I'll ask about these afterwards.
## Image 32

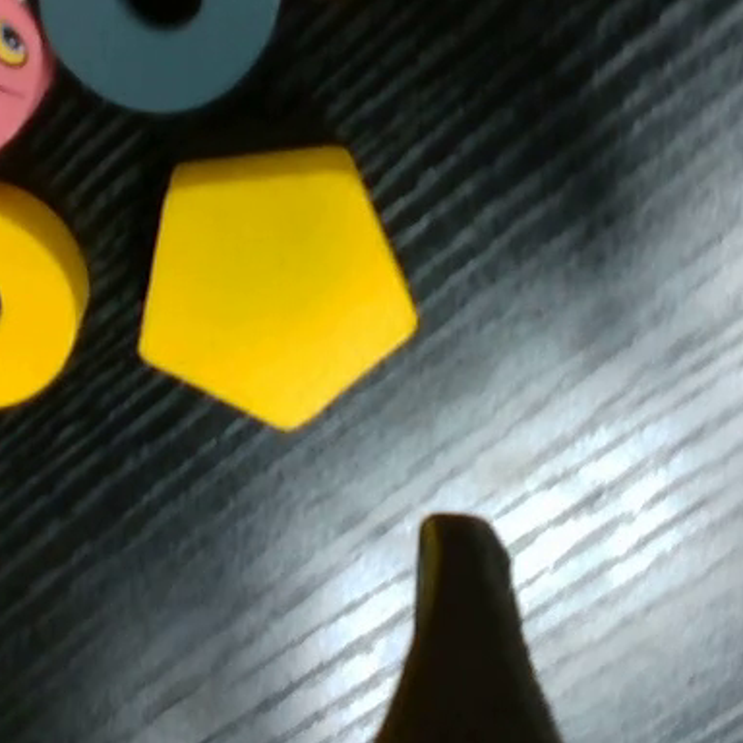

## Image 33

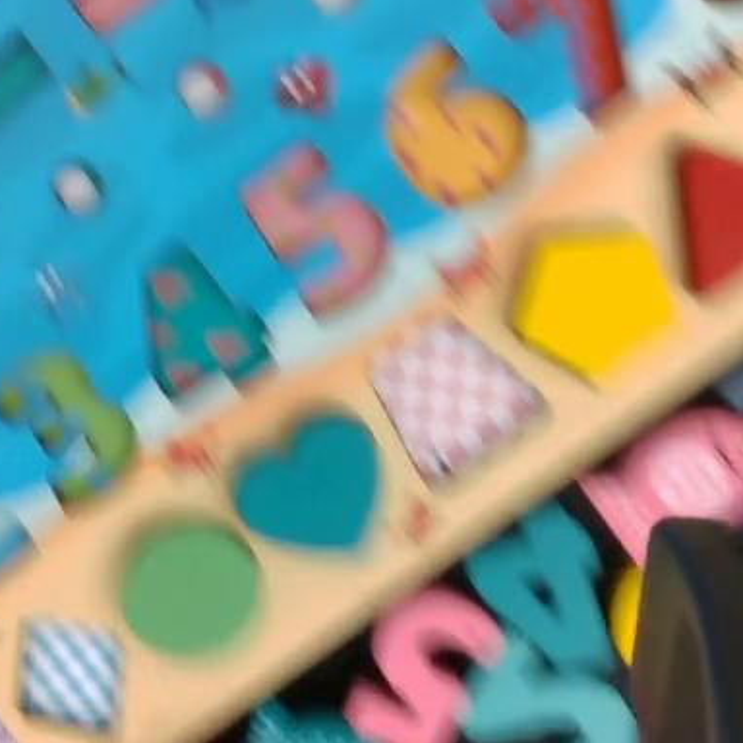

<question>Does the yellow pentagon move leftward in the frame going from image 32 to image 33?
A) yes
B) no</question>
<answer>B)</answer>
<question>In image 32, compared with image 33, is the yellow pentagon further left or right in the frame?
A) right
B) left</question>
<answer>B)</answer>
